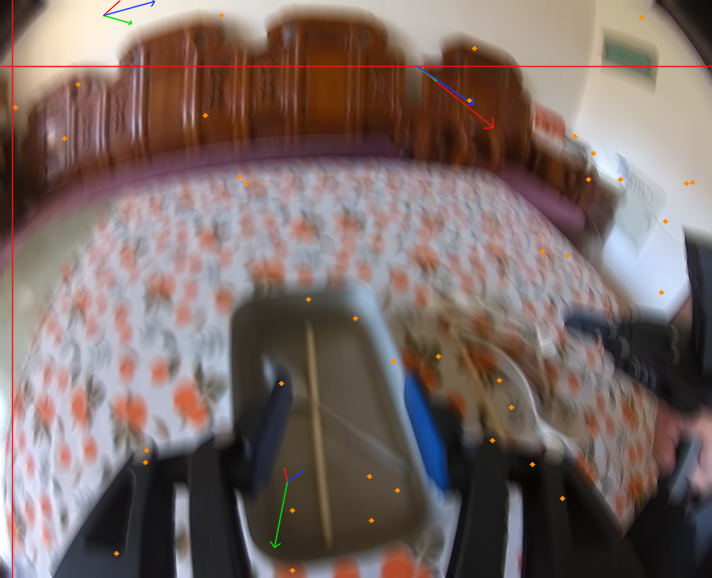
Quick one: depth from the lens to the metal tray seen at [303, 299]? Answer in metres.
0.252 metres
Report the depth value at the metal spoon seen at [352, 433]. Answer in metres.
0.205 metres
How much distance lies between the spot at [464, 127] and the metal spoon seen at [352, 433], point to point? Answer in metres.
0.843 metres
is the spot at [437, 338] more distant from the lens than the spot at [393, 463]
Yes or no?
Yes
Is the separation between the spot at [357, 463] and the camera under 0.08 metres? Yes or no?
No
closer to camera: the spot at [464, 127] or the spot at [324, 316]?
The spot at [324, 316]
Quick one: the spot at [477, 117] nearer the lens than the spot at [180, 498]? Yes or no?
No
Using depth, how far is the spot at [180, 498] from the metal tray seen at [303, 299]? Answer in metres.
0.204 metres
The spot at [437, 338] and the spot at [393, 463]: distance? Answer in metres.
0.140 metres
